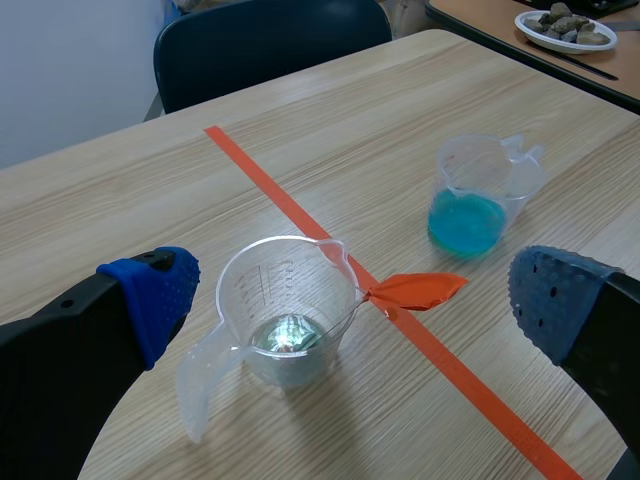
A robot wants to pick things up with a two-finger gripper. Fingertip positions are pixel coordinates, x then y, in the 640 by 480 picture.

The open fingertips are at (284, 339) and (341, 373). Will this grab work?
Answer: Yes

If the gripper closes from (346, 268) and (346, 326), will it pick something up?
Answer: No

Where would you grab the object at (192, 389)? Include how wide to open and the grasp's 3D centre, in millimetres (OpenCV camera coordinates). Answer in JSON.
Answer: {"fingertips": [[194, 326], [265, 322]], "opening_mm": 48, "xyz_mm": [-64, 53, 272]}

